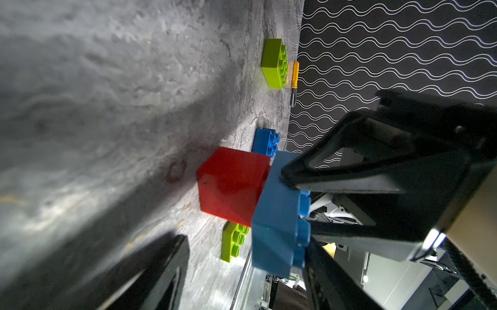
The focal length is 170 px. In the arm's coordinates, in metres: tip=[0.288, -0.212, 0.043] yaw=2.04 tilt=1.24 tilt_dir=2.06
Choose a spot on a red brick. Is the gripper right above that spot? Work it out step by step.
Red brick: at (231, 183)
Going straight down, the gripper lands at: (245, 244)
Error right in the image ≈ 0.014 m (measured parallel to the ground, though from here the point appears left of the landing spot)
Error up in the image ≈ 0.025 m
Image right, in the arm's axes = (cos(yaw), sin(yaw)) = (cos(2.04), sin(2.04)) = (-0.452, 0.892)
Image up, in the arm's axes = (-sin(yaw), cos(yaw)) = (-0.892, -0.452)
Move = error right * image right + error up * image up = 0.014 * (-0.452, 0.892) + 0.025 * (-0.892, -0.452) = (-0.029, 0.001) m
Target = tip + move = (0.288, -0.212) + (-0.029, 0.001) = (0.259, -0.211) m
Length of the move = sqrt((-0.029)^2 + 0.001^2) = 0.029 m
Lined up (within 0.02 m)? 0.029 >= 0.02, so no
